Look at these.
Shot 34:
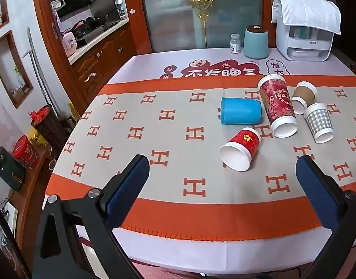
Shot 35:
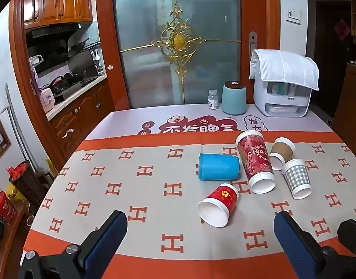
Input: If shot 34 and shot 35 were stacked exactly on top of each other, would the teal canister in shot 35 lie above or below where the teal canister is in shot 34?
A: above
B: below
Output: B
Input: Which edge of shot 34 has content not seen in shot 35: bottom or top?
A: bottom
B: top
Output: A
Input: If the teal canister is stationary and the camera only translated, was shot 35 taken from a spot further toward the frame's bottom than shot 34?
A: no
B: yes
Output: A
